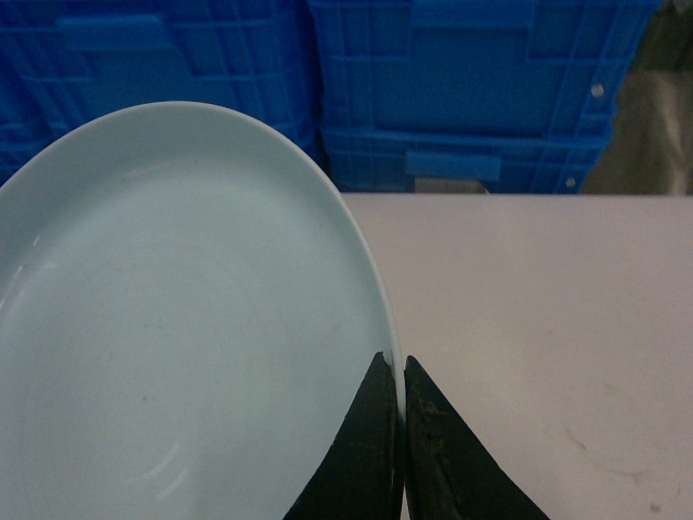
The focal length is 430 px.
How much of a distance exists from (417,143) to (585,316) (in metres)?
0.248

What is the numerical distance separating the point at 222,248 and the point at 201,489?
67 mm

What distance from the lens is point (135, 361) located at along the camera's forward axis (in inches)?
5.24

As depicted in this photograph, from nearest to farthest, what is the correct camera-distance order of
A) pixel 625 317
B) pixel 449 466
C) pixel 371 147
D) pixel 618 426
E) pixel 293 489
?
pixel 449 466 < pixel 293 489 < pixel 618 426 < pixel 625 317 < pixel 371 147

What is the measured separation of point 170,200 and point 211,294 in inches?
1.42

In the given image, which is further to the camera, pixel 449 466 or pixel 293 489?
pixel 293 489

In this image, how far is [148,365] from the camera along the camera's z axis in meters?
0.131

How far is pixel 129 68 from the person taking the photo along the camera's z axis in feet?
1.405

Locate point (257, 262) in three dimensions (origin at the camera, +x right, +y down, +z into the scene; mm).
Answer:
(-28, -2, 126)

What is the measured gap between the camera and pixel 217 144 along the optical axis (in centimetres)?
12.9

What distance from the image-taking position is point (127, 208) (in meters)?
0.146

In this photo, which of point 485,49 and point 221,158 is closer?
point 221,158

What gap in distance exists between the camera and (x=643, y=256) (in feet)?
1.334

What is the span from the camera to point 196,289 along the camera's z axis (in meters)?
0.132

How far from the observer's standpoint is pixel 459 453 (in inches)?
2.73

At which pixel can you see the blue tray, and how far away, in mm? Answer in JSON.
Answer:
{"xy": [233, 81], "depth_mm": 425}

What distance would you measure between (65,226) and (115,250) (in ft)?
0.072

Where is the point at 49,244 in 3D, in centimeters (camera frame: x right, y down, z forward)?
(-10.5, -0.9, 15.0)
